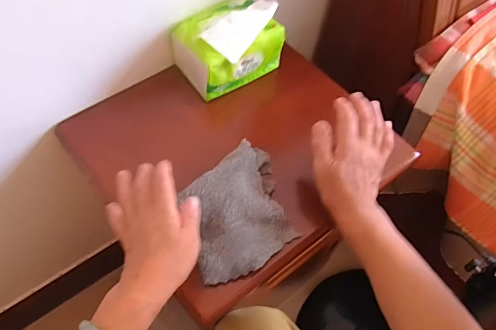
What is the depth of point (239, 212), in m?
0.449
